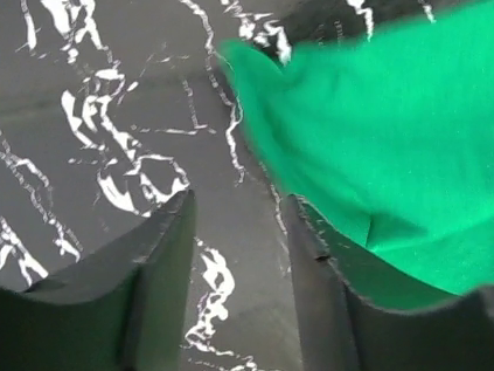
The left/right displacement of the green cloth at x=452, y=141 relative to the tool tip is 3.7 inches right.
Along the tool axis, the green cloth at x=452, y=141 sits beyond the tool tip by 2.0 inches.
